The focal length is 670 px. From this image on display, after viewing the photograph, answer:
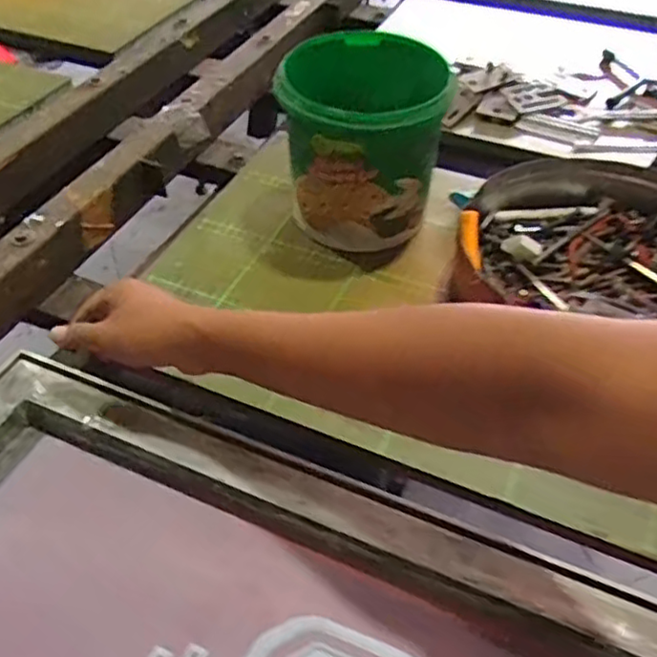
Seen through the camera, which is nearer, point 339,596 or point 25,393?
point 339,596

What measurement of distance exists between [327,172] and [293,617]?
386 millimetres

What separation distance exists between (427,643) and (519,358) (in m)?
0.21

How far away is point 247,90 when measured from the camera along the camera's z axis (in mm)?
861

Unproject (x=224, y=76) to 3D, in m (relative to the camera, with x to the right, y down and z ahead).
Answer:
(-0.132, -0.321, 0.854)

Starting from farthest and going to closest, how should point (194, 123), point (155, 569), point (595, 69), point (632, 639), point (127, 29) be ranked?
1. point (127, 29)
2. point (595, 69)
3. point (194, 123)
4. point (155, 569)
5. point (632, 639)

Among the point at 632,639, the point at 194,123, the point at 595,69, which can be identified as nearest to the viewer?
the point at 632,639

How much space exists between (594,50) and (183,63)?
58.9 cm

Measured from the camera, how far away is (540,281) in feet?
2.04

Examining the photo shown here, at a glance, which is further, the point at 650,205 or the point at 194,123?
the point at 194,123

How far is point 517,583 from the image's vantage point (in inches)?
16.79

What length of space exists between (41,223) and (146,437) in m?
0.28

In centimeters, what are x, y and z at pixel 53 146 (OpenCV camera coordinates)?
(-34.8, -23.1, 84.9)

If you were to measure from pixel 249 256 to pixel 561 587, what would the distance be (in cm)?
42.4

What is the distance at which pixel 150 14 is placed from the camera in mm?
1146

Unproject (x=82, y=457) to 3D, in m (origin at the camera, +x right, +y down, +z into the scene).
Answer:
(-0.191, 0.101, 0.521)

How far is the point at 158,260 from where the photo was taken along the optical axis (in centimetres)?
68.8

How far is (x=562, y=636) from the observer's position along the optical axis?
41.9 centimetres

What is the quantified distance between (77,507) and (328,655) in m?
0.21

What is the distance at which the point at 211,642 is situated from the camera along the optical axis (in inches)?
16.91

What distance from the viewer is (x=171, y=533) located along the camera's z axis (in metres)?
0.48

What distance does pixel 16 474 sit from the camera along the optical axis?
512mm

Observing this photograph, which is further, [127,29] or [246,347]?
[127,29]
